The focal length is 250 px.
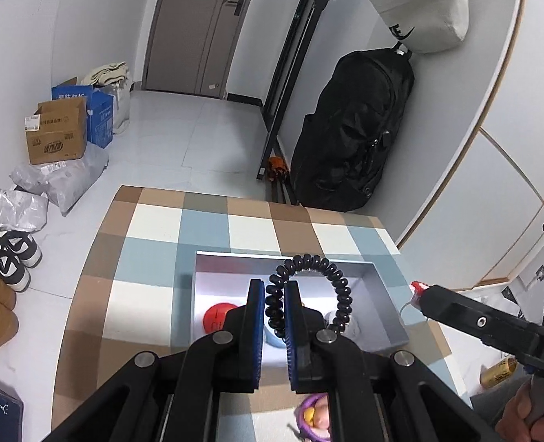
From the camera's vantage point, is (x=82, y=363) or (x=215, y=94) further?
(x=215, y=94)

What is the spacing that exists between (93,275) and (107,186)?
885mm

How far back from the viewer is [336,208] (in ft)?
1.967

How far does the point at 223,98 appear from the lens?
2242 millimetres

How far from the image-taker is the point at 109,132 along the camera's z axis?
1093 mm

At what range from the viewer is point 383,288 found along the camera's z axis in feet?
0.735

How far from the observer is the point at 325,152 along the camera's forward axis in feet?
1.826

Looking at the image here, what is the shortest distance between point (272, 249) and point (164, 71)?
2.408 metres

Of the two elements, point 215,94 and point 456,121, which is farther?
point 215,94

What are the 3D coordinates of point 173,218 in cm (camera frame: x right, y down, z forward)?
(-12.5, -0.3, 30.1)

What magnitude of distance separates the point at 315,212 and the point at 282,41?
2253mm

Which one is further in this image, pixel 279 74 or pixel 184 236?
pixel 279 74

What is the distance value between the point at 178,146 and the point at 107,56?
3.161ft

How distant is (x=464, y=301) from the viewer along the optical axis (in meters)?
0.097

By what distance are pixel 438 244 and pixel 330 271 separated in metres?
0.603

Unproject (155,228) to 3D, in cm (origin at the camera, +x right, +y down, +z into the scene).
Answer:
(-13.9, 0.8, 27.9)

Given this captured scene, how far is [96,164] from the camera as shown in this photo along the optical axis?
870 mm

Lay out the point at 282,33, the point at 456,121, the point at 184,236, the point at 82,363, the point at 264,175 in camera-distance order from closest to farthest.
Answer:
the point at 82,363
the point at 184,236
the point at 456,121
the point at 264,175
the point at 282,33

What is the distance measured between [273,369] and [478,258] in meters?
0.921

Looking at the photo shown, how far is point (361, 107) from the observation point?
1.512 ft

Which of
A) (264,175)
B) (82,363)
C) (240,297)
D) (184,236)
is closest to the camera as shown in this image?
(82,363)

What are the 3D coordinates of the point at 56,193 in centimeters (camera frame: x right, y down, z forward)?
(-78.1, -10.8, 65.8)

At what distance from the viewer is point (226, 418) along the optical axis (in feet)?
0.489
